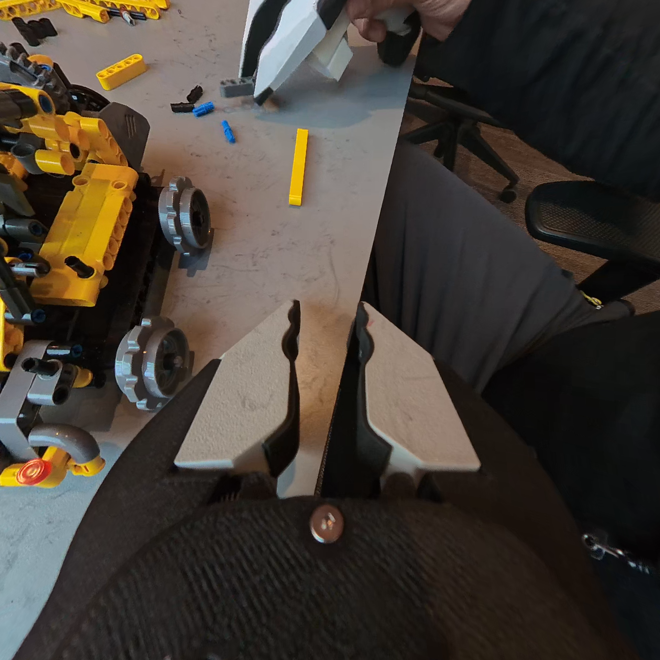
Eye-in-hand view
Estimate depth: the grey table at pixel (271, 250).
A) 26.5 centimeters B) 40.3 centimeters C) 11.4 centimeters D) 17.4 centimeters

D

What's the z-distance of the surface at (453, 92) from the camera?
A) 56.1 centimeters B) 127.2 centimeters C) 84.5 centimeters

C

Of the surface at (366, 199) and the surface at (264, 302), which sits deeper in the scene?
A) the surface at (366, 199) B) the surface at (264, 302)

A

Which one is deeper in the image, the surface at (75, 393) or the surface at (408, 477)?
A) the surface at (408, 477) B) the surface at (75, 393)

B

